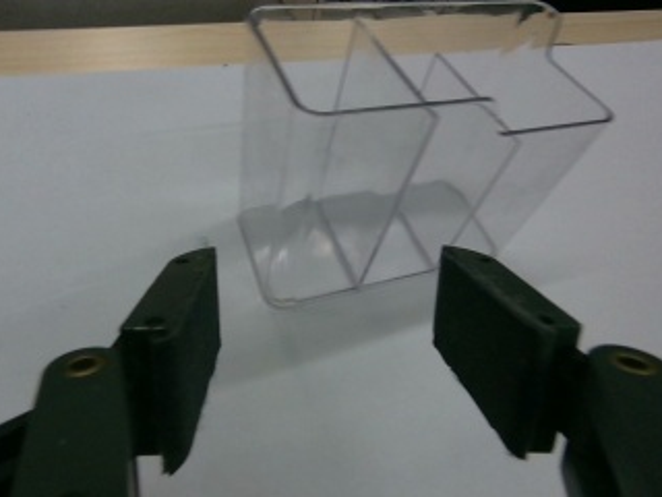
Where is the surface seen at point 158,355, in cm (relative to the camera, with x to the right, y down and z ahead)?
(-2.6, 1.6, 6.5)

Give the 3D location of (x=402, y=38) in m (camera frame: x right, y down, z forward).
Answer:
(0.032, -0.095, 0.206)

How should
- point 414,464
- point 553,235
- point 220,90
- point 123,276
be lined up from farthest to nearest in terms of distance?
1. point 220,90
2. point 553,235
3. point 123,276
4. point 414,464

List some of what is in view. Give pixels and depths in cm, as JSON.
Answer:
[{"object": "container", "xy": [404, 156], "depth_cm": 16.4}]

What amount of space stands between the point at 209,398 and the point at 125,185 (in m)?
0.124

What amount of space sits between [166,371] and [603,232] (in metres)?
0.276

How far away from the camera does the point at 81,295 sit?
0.183 metres

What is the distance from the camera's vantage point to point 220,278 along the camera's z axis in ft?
0.663

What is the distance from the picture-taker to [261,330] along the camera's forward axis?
0.624 ft

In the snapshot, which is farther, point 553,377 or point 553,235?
point 553,235

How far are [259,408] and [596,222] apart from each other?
22.5 cm

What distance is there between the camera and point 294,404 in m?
0.173

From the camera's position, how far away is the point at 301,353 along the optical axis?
0.187m

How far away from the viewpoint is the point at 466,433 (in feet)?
0.592

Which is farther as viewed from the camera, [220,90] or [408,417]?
[220,90]

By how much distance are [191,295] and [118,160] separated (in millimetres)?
191

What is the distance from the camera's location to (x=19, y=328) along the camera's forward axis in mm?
169

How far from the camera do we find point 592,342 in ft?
0.724
